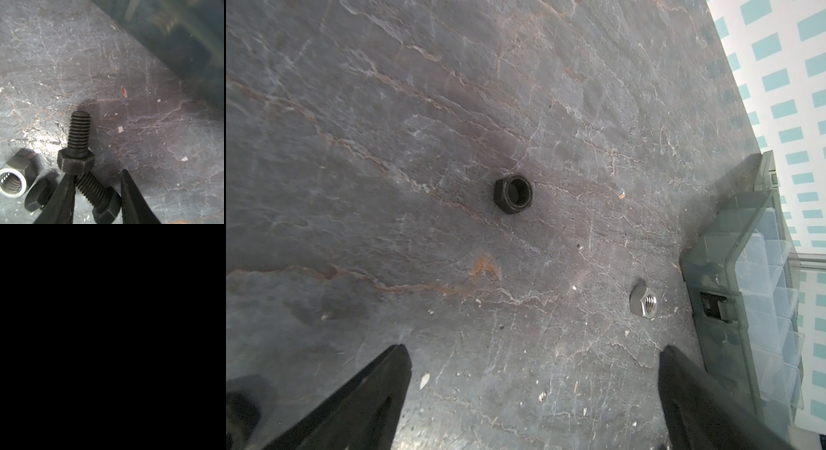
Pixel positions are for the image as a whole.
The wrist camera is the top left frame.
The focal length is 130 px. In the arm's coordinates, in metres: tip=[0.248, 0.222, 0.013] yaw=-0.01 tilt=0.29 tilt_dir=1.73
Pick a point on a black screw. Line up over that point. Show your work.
Black screw: at (92, 190)
Spot straight below the gripper: (97, 179)
Offset right in the image ~ -0.003 m
Offset up in the image ~ 0.001 m
Image right, in the arm's axes = (cos(yaw), sin(yaw)) = (cos(-0.01), sin(-0.01)) = (1.000, -0.010)
Image up, in the arm's axes = (-sin(yaw), cos(yaw)) = (0.010, 1.000)
Move = offset right * image right + offset up * image up = -0.003 * (1.000, -0.010) + 0.001 * (0.010, 1.000) = (-0.003, 0.001) m
New position = tip + move = (0.248, 0.222) + (-0.003, 0.001) = (0.245, 0.223) m
Length of the move = sqrt((-0.003)**2 + 0.001**2) = 0.003 m
Lined up before the move (within 0.02 m)? 0.003 < 0.02, so yes
